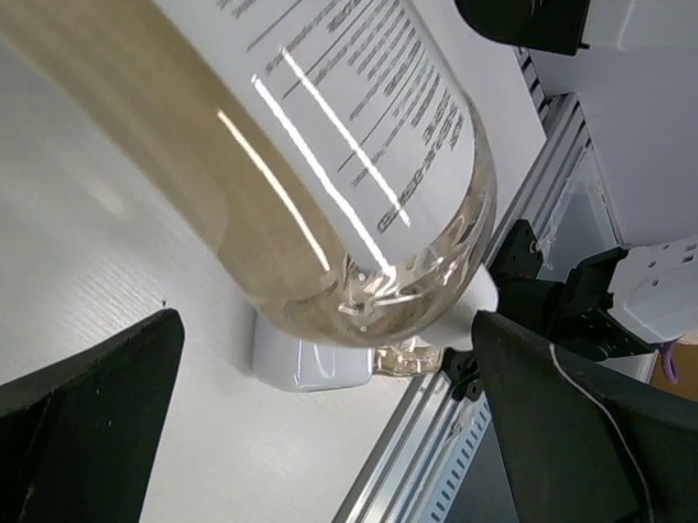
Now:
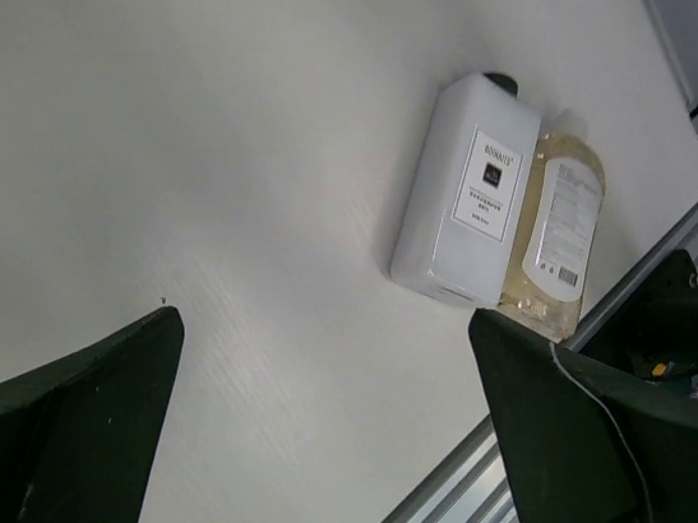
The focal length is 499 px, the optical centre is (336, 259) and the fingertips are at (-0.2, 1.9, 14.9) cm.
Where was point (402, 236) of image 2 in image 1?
[261, 336]
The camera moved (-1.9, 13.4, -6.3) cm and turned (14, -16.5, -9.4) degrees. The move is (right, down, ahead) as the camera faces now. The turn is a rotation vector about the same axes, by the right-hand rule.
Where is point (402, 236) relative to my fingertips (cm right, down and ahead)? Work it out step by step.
Match in image 1: (261, 336)
Lens distortion: small
Without the rotation = (261, 336) rotated by (-14, 16.5, 9.4) degrees = (383, 466)
Parallax in y = 466 - 236 = 230 px
Pixels from centre = 466 - 259 = 207 px
Depth = (focal length * move down - pixels from centre * move ahead) / parallax = (499 * 13.4 - 207 * (-6.3)) / 230 = (6686.6 - (-1304.1)) / 230 = 7990.7 / 230 = 34.7 cm
Right of the camera = (x - centre x) * depth / focal length = (402 - 336) * 34.7 / 499 = 4.6 cm
Down from the camera = (y - centre y) * depth / focal length = (236 - 259) * 34.7 / 499 = -1.6 cm
From the fingertips = (right, down, depth) - fingertips = (4.6, -1.6, 34.7) - (-0.2, 1.9, 14.9) = (4.8, -3.5, 19.8) cm
Between the fingers? no
